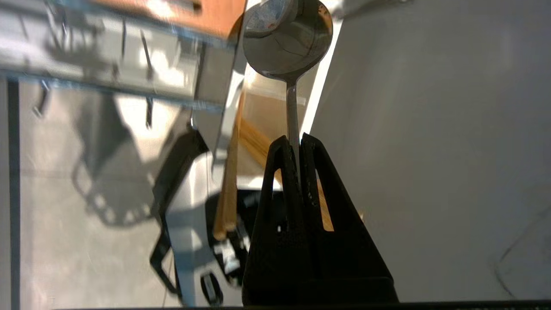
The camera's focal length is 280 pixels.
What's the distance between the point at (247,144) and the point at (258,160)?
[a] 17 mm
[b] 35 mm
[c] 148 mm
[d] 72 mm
[a]
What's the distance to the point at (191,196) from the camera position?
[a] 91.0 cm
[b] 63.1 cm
[b]
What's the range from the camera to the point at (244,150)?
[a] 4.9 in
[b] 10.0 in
[b]
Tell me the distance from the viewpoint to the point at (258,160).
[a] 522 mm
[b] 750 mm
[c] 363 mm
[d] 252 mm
[d]
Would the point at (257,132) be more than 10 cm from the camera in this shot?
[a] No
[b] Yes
[b]
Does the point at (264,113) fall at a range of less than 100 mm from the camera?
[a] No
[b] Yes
[a]
